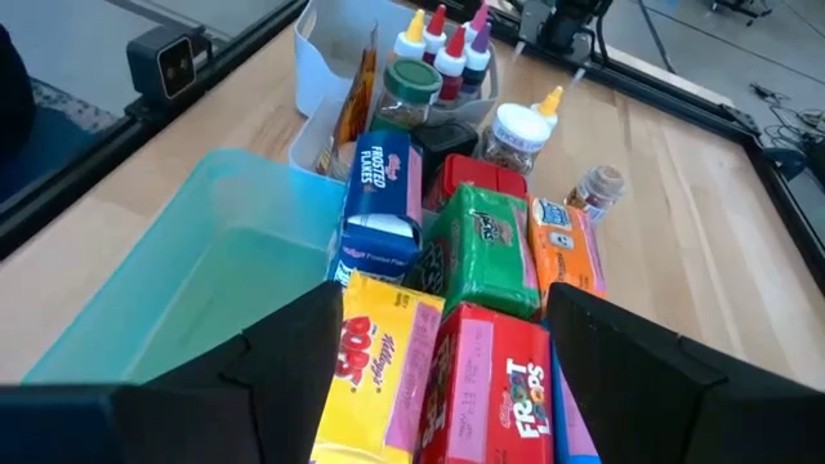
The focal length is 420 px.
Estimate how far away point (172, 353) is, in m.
0.25
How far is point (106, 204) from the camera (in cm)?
29.6
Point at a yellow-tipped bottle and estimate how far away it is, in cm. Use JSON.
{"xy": [410, 45], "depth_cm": 36.7}
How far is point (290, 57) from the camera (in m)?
0.48
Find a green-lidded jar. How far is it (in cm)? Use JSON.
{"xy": [410, 90], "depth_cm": 31.0}
